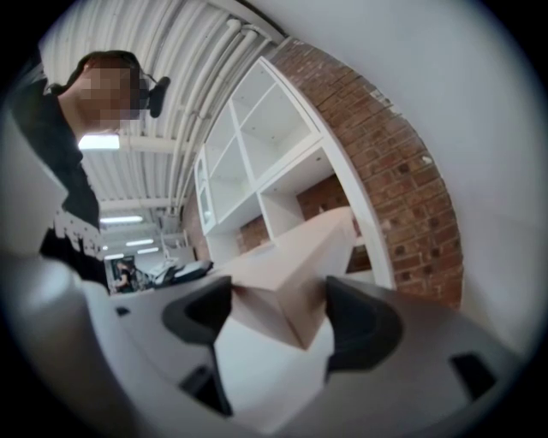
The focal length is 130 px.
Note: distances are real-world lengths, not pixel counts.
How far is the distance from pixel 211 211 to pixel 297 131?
0.664 m

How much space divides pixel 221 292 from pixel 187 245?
3.647 metres

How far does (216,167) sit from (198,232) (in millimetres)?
2001

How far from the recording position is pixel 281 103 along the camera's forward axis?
0.424 m

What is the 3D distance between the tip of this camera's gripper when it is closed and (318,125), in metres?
0.338

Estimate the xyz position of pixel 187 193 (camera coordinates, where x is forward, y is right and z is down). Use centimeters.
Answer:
(240.5, -190.8, -47.7)

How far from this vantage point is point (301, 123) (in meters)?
0.551

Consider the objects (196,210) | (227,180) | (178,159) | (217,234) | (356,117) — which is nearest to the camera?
(356,117)

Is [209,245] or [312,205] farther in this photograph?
[209,245]

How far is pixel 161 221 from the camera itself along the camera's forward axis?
3565mm

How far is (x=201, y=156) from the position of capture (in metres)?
0.854

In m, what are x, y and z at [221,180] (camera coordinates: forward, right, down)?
(0.833, -0.383, -0.250)

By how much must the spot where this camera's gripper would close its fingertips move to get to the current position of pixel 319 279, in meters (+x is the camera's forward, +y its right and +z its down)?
(-0.016, 0.040, -0.004)

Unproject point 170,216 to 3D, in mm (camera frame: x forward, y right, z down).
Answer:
(3166, -3109, 21)

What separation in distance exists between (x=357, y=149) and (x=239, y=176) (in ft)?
2.417

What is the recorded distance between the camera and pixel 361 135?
442mm

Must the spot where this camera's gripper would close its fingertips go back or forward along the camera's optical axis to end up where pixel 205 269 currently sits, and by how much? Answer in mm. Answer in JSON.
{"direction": "forward", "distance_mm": 91}

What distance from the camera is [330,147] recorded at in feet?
0.855

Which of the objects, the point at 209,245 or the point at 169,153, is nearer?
the point at 209,245

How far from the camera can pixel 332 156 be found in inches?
10.20

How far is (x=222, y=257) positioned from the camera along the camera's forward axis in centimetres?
93.2

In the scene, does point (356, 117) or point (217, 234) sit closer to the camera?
point (356, 117)

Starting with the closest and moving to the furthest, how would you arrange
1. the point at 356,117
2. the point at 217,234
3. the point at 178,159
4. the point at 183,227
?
1. the point at 356,117
2. the point at 217,234
3. the point at 178,159
4. the point at 183,227

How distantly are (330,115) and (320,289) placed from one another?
2.415 feet

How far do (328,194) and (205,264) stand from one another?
555 mm

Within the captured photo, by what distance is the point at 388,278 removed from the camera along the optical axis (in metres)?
0.195

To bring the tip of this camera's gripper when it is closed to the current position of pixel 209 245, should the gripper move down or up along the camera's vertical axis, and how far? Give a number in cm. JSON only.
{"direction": "down", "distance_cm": 16.7}
